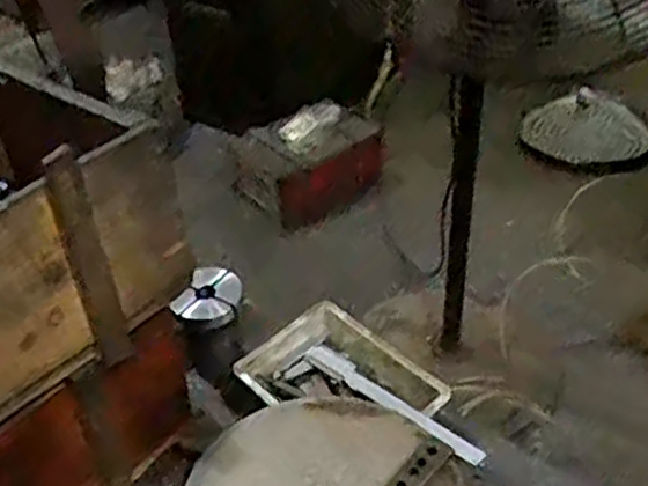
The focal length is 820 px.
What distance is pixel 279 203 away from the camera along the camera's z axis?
2309 millimetres

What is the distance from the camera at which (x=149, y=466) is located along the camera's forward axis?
0.720 m

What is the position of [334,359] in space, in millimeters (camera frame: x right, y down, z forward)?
(11, 114, 803)

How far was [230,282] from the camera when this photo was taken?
0.782 meters

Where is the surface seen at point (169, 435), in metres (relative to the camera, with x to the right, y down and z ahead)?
(-0.138, 0.172, 0.732)

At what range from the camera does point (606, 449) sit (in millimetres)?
1600

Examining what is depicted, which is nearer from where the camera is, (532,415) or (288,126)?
(532,415)

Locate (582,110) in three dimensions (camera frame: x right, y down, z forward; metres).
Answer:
(0.727, -0.372, 2.299)

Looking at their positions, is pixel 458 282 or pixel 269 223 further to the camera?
pixel 269 223

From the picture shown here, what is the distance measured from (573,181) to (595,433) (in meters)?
0.891

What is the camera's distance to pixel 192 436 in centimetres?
75.0

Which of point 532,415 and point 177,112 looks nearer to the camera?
point 532,415

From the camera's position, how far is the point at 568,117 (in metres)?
2.332

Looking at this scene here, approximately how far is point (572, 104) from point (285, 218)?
2.836ft

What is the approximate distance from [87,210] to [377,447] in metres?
0.256

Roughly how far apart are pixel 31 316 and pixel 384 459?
0.853ft

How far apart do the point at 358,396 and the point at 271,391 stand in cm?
8.6

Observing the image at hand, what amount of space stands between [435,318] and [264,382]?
1053 mm

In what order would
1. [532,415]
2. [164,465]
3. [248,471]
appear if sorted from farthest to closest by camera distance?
[532,415] → [164,465] → [248,471]

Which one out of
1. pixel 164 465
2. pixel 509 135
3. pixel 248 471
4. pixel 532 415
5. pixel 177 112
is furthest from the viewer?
pixel 177 112

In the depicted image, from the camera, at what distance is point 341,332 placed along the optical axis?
0.829m

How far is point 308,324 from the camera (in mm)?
839

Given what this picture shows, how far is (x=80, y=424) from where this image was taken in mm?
624
